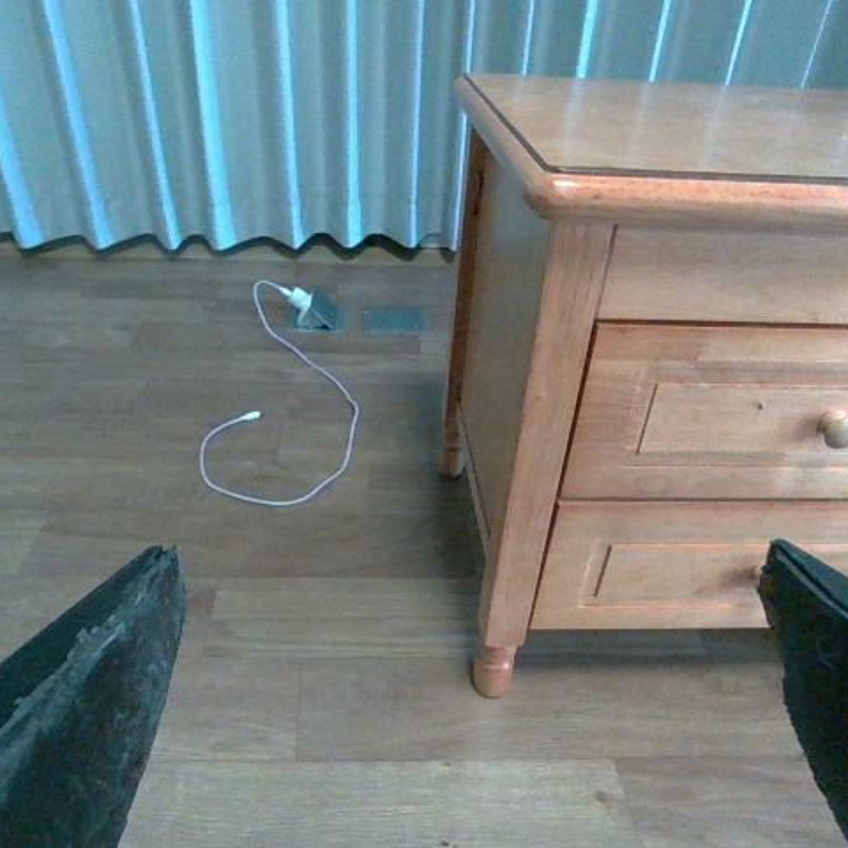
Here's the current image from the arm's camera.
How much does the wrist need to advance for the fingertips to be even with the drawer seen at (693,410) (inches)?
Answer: 14.2 in.
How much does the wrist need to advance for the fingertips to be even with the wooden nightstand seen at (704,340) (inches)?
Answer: 14.0 in.
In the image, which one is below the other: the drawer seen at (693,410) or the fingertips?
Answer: The fingertips.
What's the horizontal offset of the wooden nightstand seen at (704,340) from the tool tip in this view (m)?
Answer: Right by 0.198 m.
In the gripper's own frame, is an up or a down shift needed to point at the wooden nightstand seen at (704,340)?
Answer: Down.
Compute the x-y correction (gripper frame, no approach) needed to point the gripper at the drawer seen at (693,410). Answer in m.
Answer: Right by 0.205 m, down by 0.164 m.
